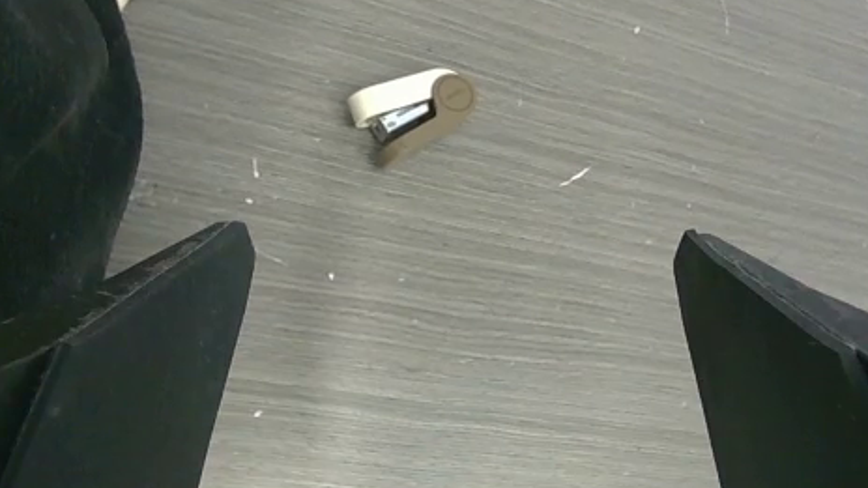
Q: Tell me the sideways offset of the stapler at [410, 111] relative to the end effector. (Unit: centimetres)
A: 3.1 centimetres to the left
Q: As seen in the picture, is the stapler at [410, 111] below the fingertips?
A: no
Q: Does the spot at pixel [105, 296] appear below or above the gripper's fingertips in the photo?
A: below
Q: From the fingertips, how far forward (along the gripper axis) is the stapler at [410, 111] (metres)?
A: 0.184 metres
